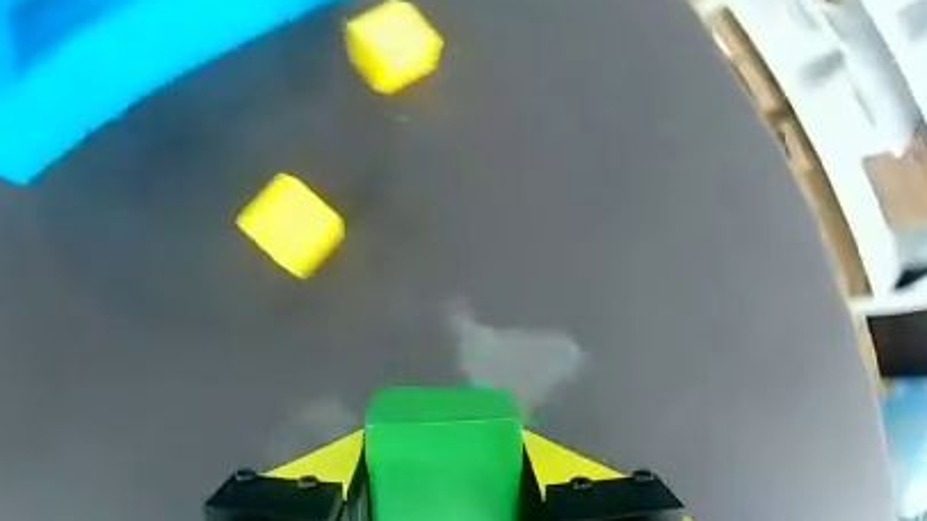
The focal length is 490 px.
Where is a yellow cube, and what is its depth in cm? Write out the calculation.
Position in the image: (288, 220)
Opposite edges: (268, 252), (317, 197)
Apparent size = sqrt((317 - 268)^2 + (252 - 197)^2) = 74 px
Actual size: about 3.0 cm
Distance from the camera = focal length * actual size / apparent size = 490 * 3.0 / 74 = 19.9 cm
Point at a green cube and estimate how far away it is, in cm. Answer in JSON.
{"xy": [444, 449], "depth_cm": 8.5}
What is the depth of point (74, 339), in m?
0.183
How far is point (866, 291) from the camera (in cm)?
117.6
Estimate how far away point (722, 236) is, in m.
0.254
